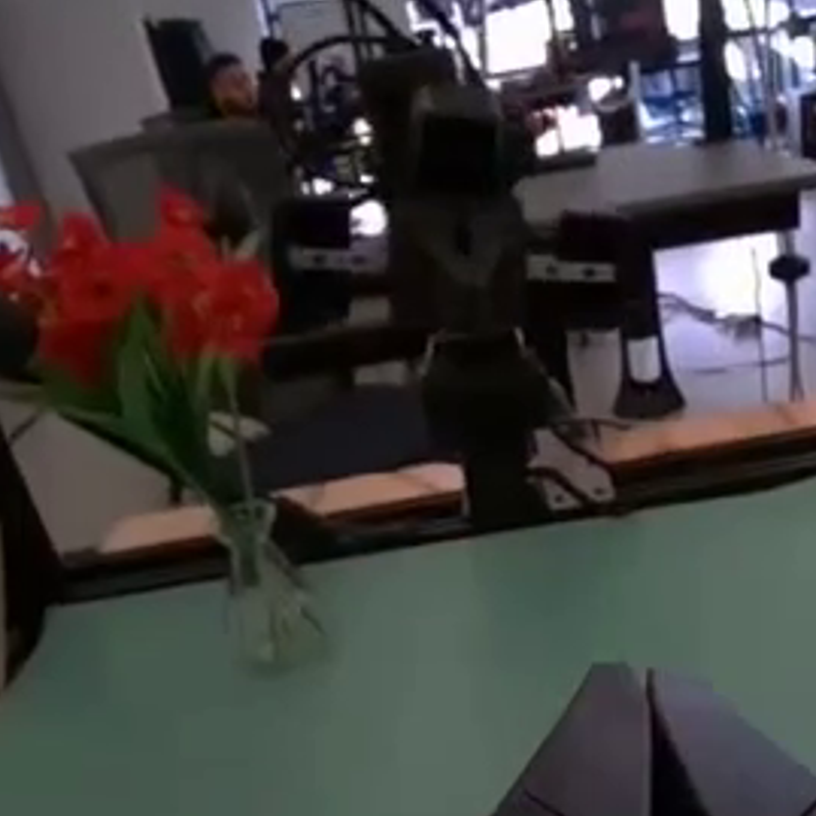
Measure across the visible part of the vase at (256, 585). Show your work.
Physical span ≈ 4.6 cm
Edge pixels: (229, 595), (298, 572)
Span in pixels = √((298 − 229)² + (595 − 572)²) = 73 px
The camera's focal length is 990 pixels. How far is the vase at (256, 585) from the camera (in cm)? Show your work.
Distance from the camera = focal length × physical span / span in pixels = 990 × 4.6 / 73 = 62.4 cm
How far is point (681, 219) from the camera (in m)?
1.184
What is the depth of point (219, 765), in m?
0.557
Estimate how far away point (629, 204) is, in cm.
118.2
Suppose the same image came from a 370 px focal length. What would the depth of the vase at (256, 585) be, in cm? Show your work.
Distance from the camera = focal length × physical span / span in pixels = 370 × 4.6 / 73 = 23.3 cm
